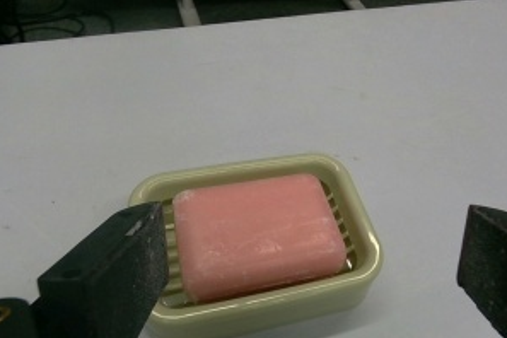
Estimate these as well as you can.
Let's figure out how wide the pink soap bar is. Measure in cm. No need to be exact.
=> 5 cm
Roughly how long would you say the pink soap bar is? Measure in cm. No need to be exact.
=> 7 cm
What depth does the camera see the cream soap dish at? Measure in cm. No need to be exact.
=> 18 cm
